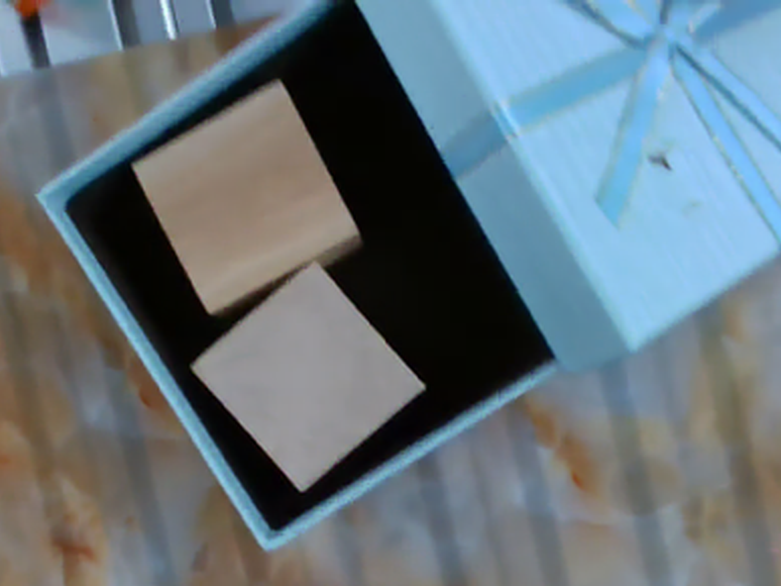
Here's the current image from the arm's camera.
From this photo, how wide is the block at [305, 374] in mm?
Answer: 55 millimetres.
If I'm looking through this camera, how far away is the gift box at [588, 152] in mm?
Answer: 275 millimetres.
